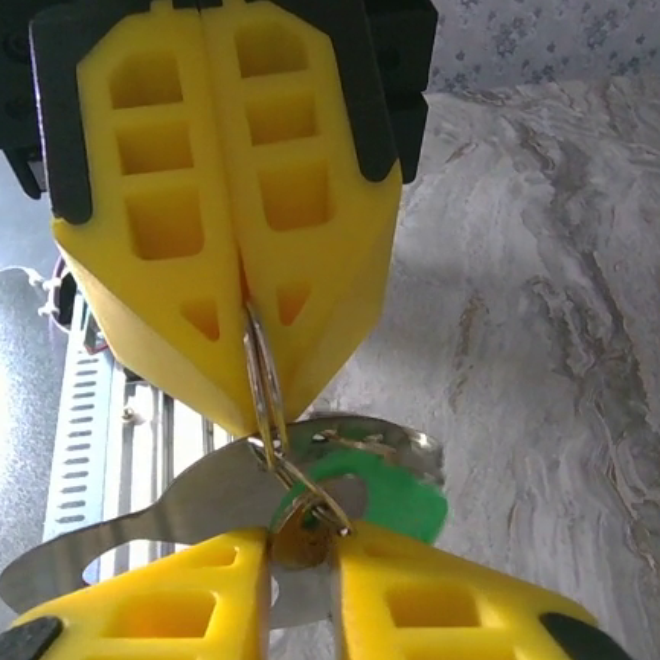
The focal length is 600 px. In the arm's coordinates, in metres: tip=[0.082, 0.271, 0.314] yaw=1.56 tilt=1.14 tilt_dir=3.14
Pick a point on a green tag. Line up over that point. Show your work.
Green tag: at (406, 505)
Spot straight below the gripper: (301, 552)
Gap right in the picture ≈ 0.018 m
Gap up in the picture ≈ 0.010 m
Picture right, in the arm's axes = (cos(yaw), sin(yaw)) = (cos(1.56), sin(1.56)) = (0.011, 1.000)
Picture up, in the arm's axes = (-sin(yaw), cos(yaw)) = (-1.000, 0.011)
Move = gap right · picture right + gap up · picture up = 0.018 · (0.011, 1.000) + 0.010 · (-1.000, 0.011) = (-0.010, 0.018) m
New position = tip + move = (0.082, 0.271) + (-0.010, 0.018) = (0.072, 0.289) m
Distance to move = √((-0.010)² + 0.018²) = 0.021 m
Lined up before moving (within 0.02 m)? 0.021 ≥ 0.02, so no
